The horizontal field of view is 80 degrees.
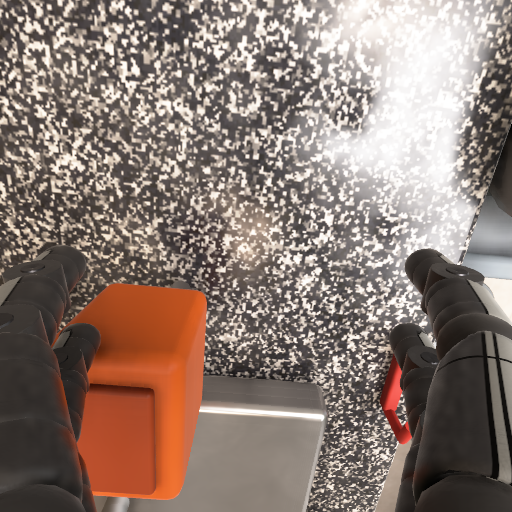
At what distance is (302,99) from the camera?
256 millimetres

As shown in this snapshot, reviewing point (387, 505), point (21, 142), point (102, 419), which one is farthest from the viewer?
point (387, 505)

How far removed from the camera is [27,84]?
0.25 m

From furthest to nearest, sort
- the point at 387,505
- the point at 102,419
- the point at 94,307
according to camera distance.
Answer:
the point at 387,505, the point at 94,307, the point at 102,419

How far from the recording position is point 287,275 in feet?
1.02

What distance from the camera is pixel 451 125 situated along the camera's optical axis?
0.26 m

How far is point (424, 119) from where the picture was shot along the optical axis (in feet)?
0.86

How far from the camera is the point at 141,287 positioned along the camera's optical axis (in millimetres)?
204

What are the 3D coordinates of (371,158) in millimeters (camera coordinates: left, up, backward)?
(-103, 87, -272)

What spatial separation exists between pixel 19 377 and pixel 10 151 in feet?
0.98

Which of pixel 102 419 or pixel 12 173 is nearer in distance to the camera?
pixel 102 419

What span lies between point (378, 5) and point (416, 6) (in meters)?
0.03

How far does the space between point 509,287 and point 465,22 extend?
1.46 metres

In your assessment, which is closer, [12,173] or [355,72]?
[355,72]

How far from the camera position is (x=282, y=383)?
342 mm

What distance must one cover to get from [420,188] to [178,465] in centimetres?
28.5

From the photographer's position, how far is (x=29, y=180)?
0.911 ft

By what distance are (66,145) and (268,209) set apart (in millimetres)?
187

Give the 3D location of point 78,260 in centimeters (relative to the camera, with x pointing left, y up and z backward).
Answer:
(6.9, -0.2, -11.9)

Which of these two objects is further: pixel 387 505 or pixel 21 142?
pixel 387 505

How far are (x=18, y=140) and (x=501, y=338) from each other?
34.9 cm

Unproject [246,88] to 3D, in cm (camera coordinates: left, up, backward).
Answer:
(0.8, 13.9, -25.3)

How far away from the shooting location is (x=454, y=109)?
0.26 meters
